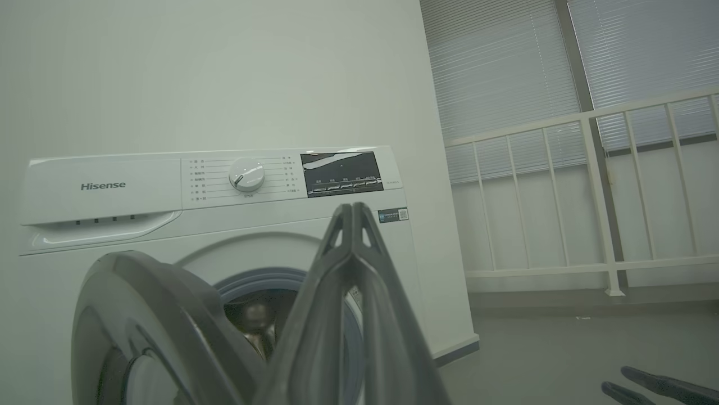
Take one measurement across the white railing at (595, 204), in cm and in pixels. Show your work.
Real size ≈ 107.8 cm
Edges: (580, 113), (611, 295)
Size in the image = √((611 - 580)² + (295 - 113)²) = 185 px
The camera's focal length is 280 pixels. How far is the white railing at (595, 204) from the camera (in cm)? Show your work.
Depth = focal length × real size / size in the image = 280 × 107.8 / 185 = 163.2 cm
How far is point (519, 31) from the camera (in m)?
1.69
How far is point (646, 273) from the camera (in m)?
1.52
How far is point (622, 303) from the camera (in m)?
1.48
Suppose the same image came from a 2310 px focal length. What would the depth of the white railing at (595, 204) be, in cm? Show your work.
Depth = focal length × real size / size in the image = 2310 × 107.8 / 185 = 1346.0 cm
